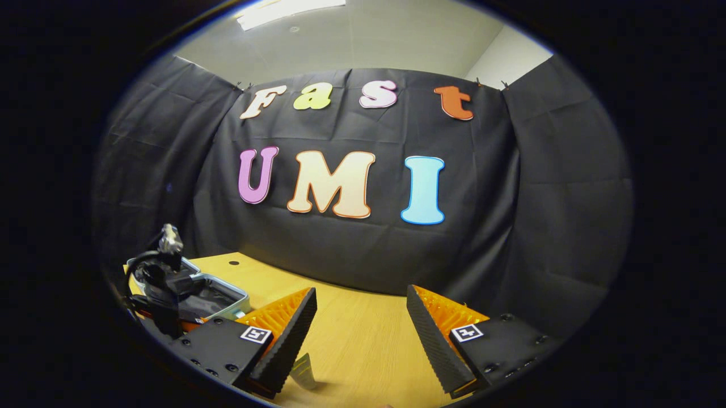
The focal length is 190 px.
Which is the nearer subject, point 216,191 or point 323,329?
point 323,329

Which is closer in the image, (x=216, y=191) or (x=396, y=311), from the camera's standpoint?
(x=396, y=311)

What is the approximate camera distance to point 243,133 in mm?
864

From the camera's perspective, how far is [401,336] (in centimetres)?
39.7

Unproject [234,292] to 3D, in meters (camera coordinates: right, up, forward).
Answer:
(-0.395, -0.292, 0.394)

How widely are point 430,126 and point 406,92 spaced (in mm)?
281

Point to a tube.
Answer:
(304, 370)

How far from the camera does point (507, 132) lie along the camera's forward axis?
642 mm

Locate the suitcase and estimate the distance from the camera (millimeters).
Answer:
(227, 285), 405 millimeters

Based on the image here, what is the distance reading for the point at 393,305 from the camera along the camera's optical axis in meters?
0.594

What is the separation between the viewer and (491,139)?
0.662 m

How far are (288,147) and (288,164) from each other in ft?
0.352

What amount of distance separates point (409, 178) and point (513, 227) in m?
0.570

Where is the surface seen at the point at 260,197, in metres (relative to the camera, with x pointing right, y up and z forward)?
(-0.501, 0.062, 0.780)

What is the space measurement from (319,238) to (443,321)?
70.6cm

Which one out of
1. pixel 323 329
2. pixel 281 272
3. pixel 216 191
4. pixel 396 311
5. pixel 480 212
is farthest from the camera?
pixel 216 191

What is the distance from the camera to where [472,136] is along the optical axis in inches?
26.94

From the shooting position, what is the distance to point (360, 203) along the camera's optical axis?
733mm

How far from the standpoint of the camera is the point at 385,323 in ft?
1.542
